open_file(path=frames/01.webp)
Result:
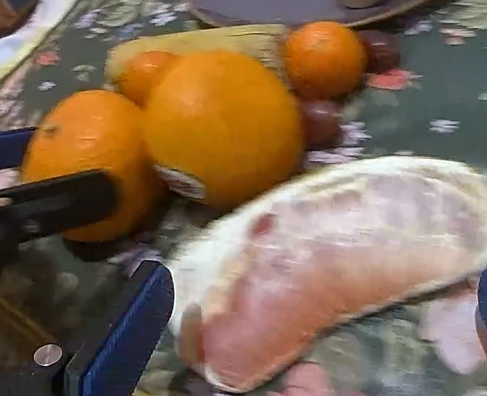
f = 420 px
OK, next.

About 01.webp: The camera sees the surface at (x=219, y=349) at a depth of 12.6 cm.
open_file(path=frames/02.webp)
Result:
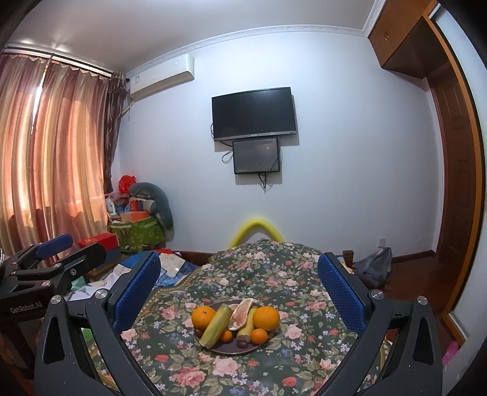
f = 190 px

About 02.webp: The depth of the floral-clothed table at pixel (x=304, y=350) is 29.2 cm.
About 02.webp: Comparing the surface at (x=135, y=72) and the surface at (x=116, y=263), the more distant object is the surface at (x=135, y=72).
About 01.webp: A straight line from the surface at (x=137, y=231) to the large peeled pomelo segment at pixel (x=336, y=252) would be 9.1 cm long.
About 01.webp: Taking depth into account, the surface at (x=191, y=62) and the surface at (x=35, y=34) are 40.4 cm apart.
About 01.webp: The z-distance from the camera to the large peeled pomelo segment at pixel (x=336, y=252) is 12.5 cm.
